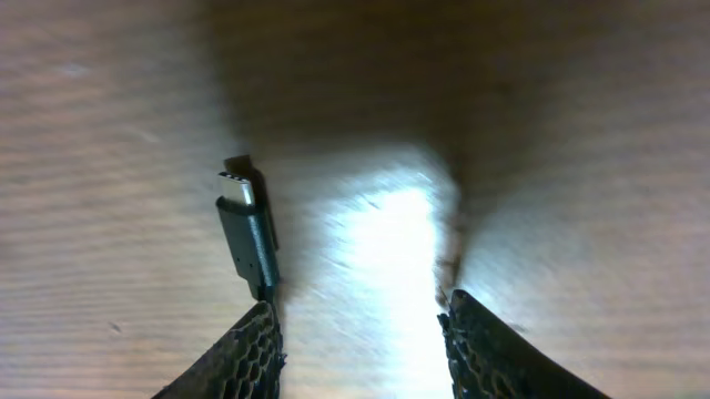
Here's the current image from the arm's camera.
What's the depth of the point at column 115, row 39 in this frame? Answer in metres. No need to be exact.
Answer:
around 0.07 metres
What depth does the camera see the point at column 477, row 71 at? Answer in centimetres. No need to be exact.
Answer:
around 7 centimetres
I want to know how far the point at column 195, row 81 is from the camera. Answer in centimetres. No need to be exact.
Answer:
around 7 centimetres
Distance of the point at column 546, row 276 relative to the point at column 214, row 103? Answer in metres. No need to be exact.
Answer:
around 0.09 metres
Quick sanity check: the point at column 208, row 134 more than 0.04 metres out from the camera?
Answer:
yes
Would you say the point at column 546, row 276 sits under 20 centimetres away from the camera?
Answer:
yes
